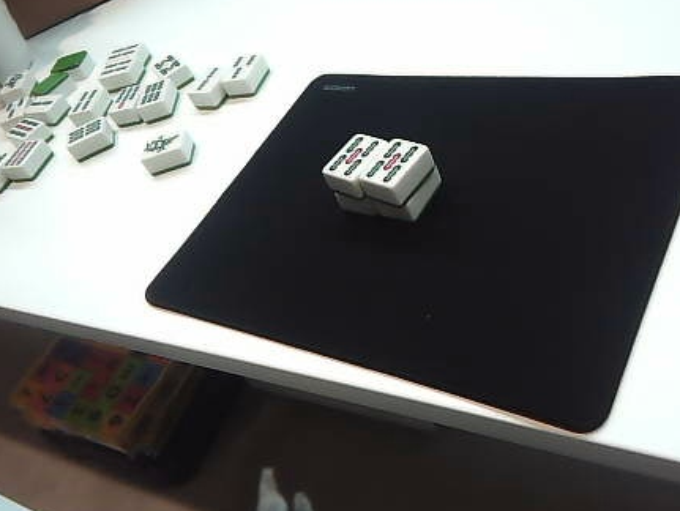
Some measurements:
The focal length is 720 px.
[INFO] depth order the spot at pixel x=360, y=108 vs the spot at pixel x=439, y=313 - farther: The spot at pixel x=360, y=108.
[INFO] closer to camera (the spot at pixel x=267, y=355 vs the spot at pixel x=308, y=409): The spot at pixel x=267, y=355.
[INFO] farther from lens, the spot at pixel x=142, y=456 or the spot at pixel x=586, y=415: The spot at pixel x=142, y=456.
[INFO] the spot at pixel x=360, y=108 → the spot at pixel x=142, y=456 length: 928 millimeters.
